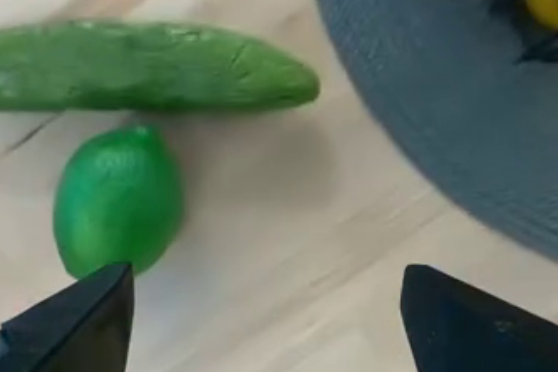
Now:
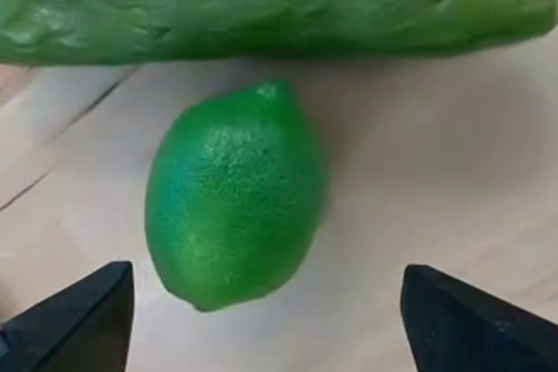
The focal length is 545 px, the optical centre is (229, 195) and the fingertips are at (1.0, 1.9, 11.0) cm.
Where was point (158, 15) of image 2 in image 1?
[69, 79]
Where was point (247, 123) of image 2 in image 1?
[126, 150]
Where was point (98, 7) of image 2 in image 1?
[29, 71]
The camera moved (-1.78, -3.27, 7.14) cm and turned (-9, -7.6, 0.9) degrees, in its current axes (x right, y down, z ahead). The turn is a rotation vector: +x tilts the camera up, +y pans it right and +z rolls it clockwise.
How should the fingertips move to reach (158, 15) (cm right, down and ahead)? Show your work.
Match in image 1: (69, 79)
Lens distortion: small, but there's too little parallax to triangulate reliably
Depth ≈ 14.3 cm
Right of the camera = (x − centre x) × depth / focal length = (158 − 229) × 14.3 / 545 = -1.9 cm
Down from the camera = (y − centre y) × depth / focal length = (15 − 195) × 14.3 / 545 = -4.7 cm
From the fingertips = (right, down, depth) − fingertips = (-1.9, -4.7, 14.3) − (1.0, 1.9, 11.0) = (-2.9, -6.6, 3.3) cm
Between the fingers? no
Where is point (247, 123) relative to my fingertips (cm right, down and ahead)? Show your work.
Match in image 1: (126, 150)
Lens distortion: small
Corrected for the turn = (126, 150) rotated by (9, 7.6, -0.9) degrees = (197, 64)
Parallax in y = 64 − 123 = -59 px
Pixels from centre = 64 − 195 = -131 px
Depth = (focal length × move down − pixels from centre × move ahead) / parallax = (545 × (-3.27) − (-131) × 7.14) / (-59) = (-1782.15 − (-935.34)) / (-59) = -846.81 / (-59) = 14.4 cm
Right of the camera = (x − centre x) × depth / focal length = (247 − 229) × 14.4 / 545 = 0.5 cm
Down from the camera = (y − centre y) × depth / focal length = (123 − 195) × 14.4 / 545 = -1.9 cm
From the fingertips = (right, down, depth) − fingertips = (0.5, -1.9, 14.4) − (1.0, 1.9, 11.0) = (-0.5, -3.8, 3.4) cm
Between the fingers? no
